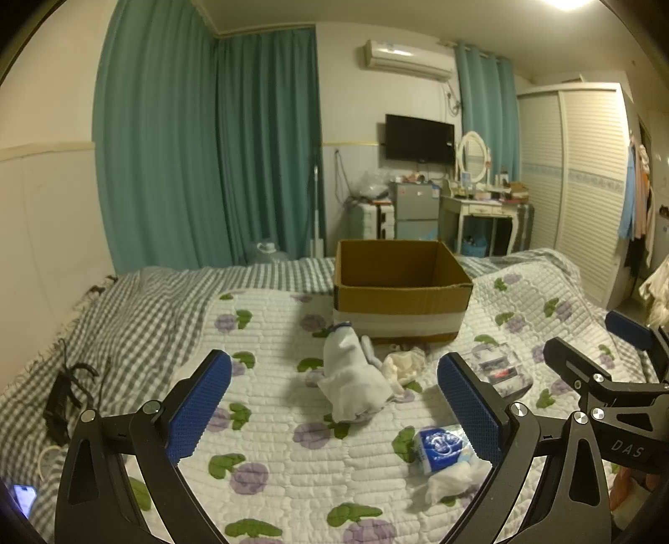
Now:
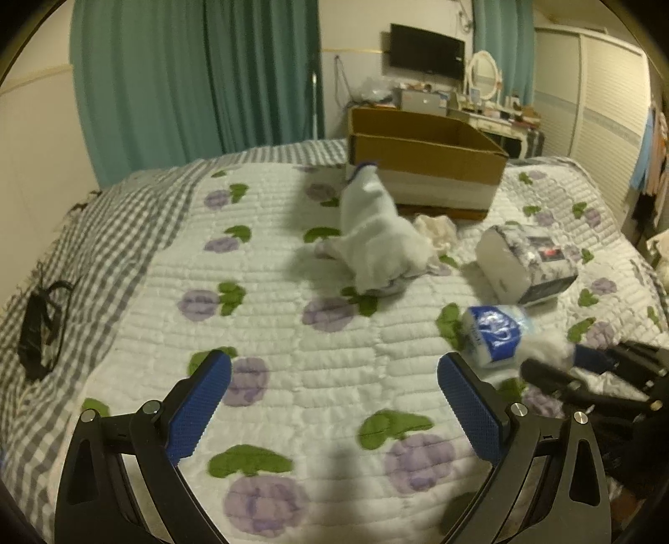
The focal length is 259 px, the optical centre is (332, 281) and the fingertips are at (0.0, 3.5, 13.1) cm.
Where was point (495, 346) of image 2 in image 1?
[436, 460]
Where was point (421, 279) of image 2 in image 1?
[385, 409]
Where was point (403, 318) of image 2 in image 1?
[367, 440]
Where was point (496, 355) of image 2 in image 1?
[435, 468]
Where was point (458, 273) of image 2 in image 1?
[420, 397]
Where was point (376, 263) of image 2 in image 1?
[345, 405]
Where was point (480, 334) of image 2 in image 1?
[425, 452]
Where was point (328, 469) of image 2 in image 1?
[305, 537]
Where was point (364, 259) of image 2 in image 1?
[337, 401]
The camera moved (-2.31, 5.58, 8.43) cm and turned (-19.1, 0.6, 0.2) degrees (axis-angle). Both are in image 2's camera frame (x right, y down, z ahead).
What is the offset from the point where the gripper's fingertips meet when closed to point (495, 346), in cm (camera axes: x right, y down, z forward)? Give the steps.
Match in image 1: (436, 460)
Lens distortion: large, but it mostly cancels out here
Corrected for the turn = (436, 460) rotated by (19.1, -0.6, -0.2) degrees = (418, 352)
Parallax in x = 418 - 495 = -77 px
Pixels from centre = 418 - 332 = 86 px
Depth = (focal length * move right - pixels from centre * move ahead) / parallax = (259 * (-2.31) - 86 * 8.43) / (-77) = (-598.29 - 724.98) / (-77) = -1323.27 / (-77) = 17.2 cm
Right of the camera ~ 13.1 cm
Down from the camera ~ 5.1 cm
Offset = (right, down, depth) - fingertips = (13.1, 5.1, 17.2) - (0.0, 3.5, 13.1) = (13.1, 1.6, 4.1) cm
Between the fingers? no
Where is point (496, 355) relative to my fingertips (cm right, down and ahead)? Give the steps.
Match in image 1: (435, 468)
Lens distortion: large, but it mostly cancels out here
Corrected for the turn = (435, 468) rotated by (19.1, -0.6, -0.2) degrees = (417, 358)
Parallax in x = 417 - 496 = -79 px
Pixels from centre = 417 - 332 = 85 px
Depth = (focal length * move right - pixels from centre * move ahead) / parallax = (259 * (-2.31) - 85 * 8.43) / (-79) = (-598.29 - 716.55) / (-79) = -1314.84 / (-79) = 16.6 cm
Right of the camera ~ 12.8 cm
Down from the camera ~ 5.8 cm
Offset = (right, down, depth) - fingertips = (12.8, 5.8, 16.6) - (0.0, 3.5, 13.1) = (12.8, 2.3, 3.5) cm
Between the fingers? no
